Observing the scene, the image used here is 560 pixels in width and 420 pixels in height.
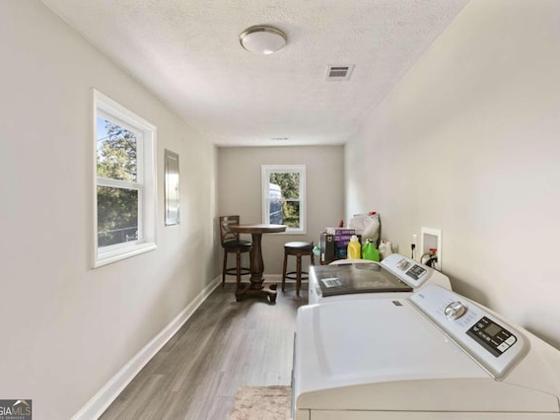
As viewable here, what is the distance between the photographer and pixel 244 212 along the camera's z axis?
5.10 metres

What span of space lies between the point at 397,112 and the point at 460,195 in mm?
1163

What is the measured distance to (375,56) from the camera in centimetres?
192

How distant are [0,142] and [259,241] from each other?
3074 millimetres

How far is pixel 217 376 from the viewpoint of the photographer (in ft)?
7.28

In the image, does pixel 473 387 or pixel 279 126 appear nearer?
pixel 473 387

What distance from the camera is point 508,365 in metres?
0.73

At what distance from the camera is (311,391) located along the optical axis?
2.43ft

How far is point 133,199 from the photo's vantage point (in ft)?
8.24

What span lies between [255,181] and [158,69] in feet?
9.94

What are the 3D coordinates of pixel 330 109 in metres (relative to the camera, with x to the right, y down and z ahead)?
(0.53, -1.04, 3.04)

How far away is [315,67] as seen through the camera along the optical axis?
2.07 m

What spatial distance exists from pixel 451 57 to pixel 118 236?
250cm

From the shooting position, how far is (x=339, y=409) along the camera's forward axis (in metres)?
0.73

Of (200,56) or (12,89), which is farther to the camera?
(200,56)

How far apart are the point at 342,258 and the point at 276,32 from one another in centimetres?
209

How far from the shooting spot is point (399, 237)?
7.64 ft

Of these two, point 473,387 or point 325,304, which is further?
point 325,304

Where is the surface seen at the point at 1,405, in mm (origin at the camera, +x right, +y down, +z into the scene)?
(-1185, 833, 1270)

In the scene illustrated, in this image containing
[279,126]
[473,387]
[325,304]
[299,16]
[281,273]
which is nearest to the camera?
[473,387]

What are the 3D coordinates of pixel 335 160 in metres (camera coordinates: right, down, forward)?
(0.95, -0.85, 4.98)

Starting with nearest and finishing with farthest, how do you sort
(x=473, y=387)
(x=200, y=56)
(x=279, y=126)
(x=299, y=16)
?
(x=473, y=387), (x=299, y=16), (x=200, y=56), (x=279, y=126)

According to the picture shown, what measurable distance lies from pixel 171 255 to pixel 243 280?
208 centimetres
